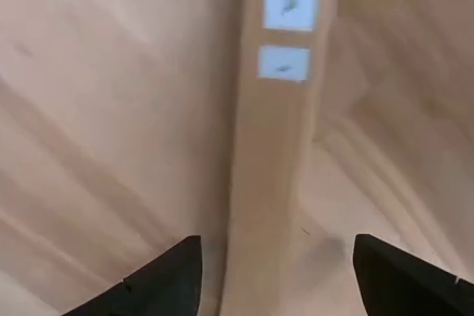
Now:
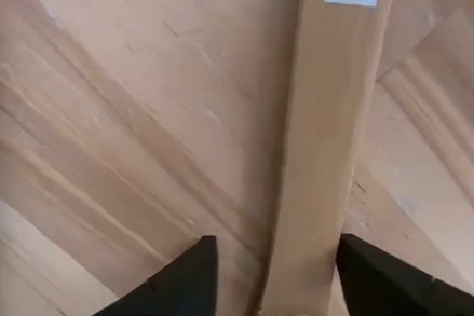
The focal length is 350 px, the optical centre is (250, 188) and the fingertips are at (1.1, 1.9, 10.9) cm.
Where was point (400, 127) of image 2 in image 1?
[340, 179]
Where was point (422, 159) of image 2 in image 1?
[363, 205]
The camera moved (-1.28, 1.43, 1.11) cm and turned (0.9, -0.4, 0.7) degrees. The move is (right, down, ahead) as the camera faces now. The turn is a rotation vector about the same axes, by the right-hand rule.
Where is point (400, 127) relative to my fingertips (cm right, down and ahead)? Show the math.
Match in image 1: (340, 179)
Lens distortion: small
Corrected for the turn = (340, 179) rotated by (-0.9, 0.4, -0.7) degrees = (342, 183)
Parallax in x = 342 - 400 = -58 px
Pixels from centre = 342 - 250 = 92 px
Depth = (focal length * move right - pixels from centre * move ahead) / parallax = (350 * (-1.28) - 92 * 1.11) / (-58) = (-448 - 102.12) / (-58) = -550.12 / (-58) = 9.5 cm
Right of the camera = (x - centre x) * depth / focal length = (400 - 250) * 9.5 / 350 = 4.1 cm
Down from the camera = (y - centre y) * depth / focal length = (127 - 188) * 9.5 / 350 = -1.7 cm
Offset = (right, down, depth) - fingertips = (4.1, -1.7, 9.5) - (1.1, 1.9, 10.9) = (3.0, -3.6, -1.4) cm
Between the fingers? no
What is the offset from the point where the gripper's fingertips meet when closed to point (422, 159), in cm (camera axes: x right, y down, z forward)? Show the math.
Match in image 1: (363, 205)
Lens distortion: small
Corrected for the turn = (363, 205) rotated by (-0.9, 0.4, -0.7) degrees = (366, 209)
Parallax in x = 366 - 422 = -56 px
Pixels from centre = 366 - 250 = 116 px
Depth = (focal length * move right - pixels from centre * move ahead) / parallax = (350 * (-1.28) - 116 * 1.11) / (-56) = (-448 - 128.76) / (-56) = -576.76 / (-56) = 10.3 cm
Right of the camera = (x - centre x) * depth / focal length = (422 - 250) * 10.3 / 350 = 5.1 cm
Down from the camera = (y - centre y) * depth / focal length = (159 - 188) * 10.3 / 350 = -0.9 cm
Offset = (right, down, depth) - fingertips = (5.1, -0.9, 10.3) - (1.1, 1.9, 10.9) = (4.0, -2.8, -0.6) cm
Between the fingers? no
